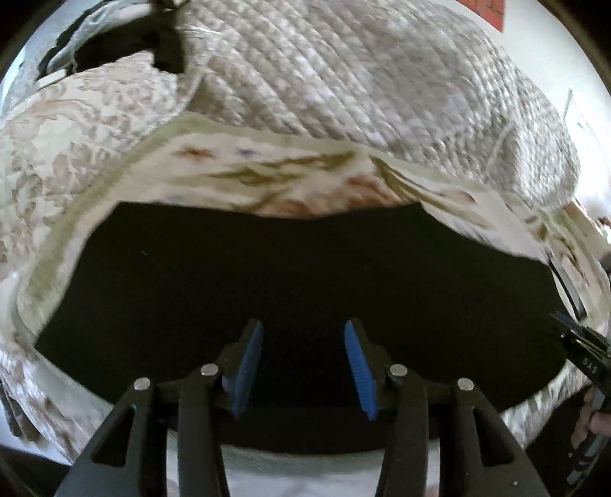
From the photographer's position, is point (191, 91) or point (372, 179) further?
point (191, 91)

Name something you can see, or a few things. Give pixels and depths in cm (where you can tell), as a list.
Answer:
- black pants [298,275]: 16.6 cm
- floral sheet [306,172]: 30.4 cm
- bed [46,199]
- quilted blanket [344,77]: 37.6 cm

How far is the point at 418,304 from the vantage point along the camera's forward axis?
165mm

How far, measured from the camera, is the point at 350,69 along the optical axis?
0.366 meters

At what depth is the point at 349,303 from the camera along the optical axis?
0.516 ft

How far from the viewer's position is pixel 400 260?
19.2 cm

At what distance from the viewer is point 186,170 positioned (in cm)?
24.4

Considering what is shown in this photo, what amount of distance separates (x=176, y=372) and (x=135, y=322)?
42 millimetres

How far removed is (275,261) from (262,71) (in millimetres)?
431

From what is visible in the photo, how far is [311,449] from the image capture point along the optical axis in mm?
93

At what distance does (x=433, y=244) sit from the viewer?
0.708ft

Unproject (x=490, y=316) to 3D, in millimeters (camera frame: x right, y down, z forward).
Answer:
(181, 51, 168)

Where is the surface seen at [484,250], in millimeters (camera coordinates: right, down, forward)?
(238, -15, 238)

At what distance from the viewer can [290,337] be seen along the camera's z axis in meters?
0.134

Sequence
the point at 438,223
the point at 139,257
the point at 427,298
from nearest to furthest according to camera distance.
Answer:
the point at 139,257 → the point at 427,298 → the point at 438,223

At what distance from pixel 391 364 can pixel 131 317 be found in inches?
5.73

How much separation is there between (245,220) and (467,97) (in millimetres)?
564
